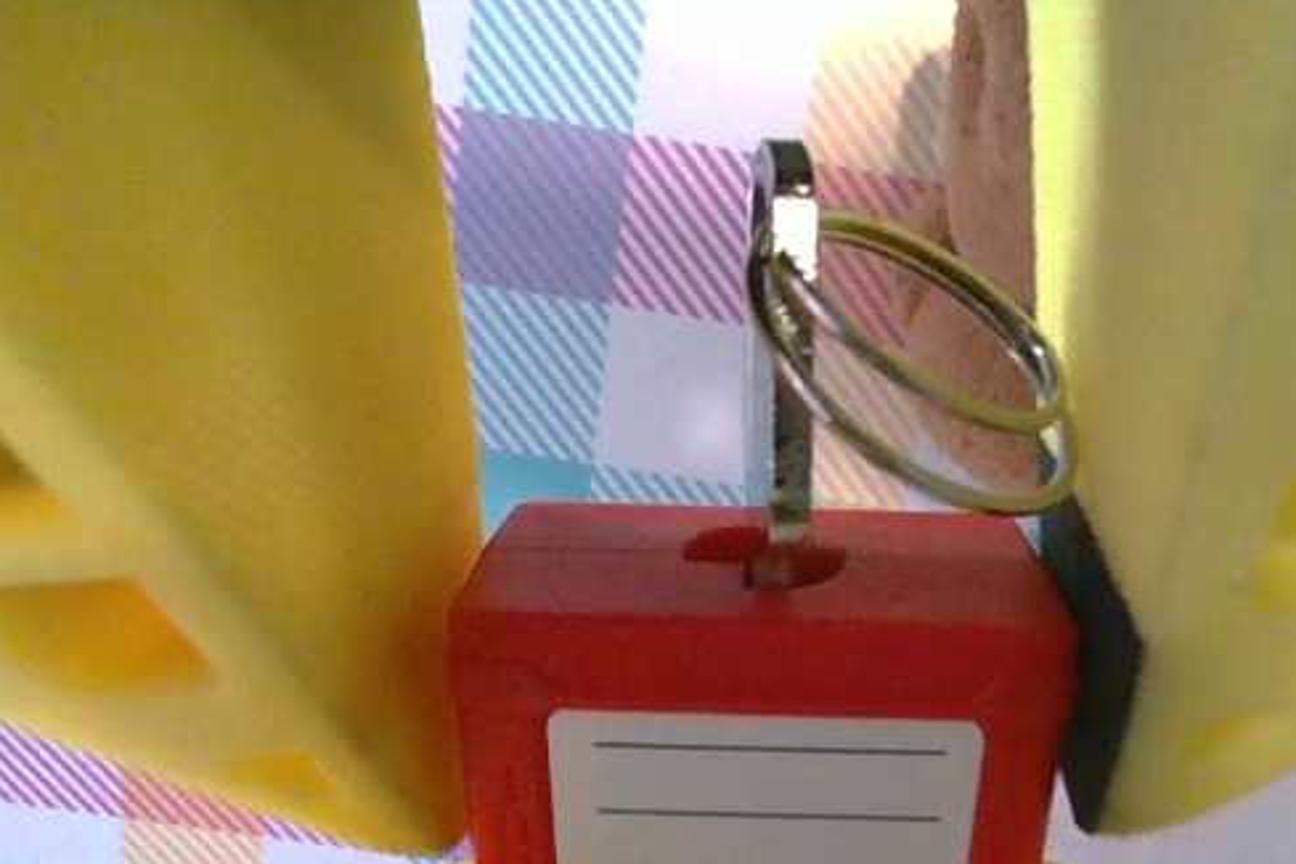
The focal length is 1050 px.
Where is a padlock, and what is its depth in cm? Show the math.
Pixel: (764, 732)
Endpoints: (454, 633), (1073, 664)
Apparent span = √((1073 - 454)² + (664 - 633)²) = 620 px
True span ≈ 3.7 cm
Depth = focal length × true span / apparent span = 1050 × 3.7 / 620 = 6.3 cm
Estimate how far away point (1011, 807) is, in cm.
6.4
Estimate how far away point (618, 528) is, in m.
0.073
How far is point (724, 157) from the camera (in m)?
0.536
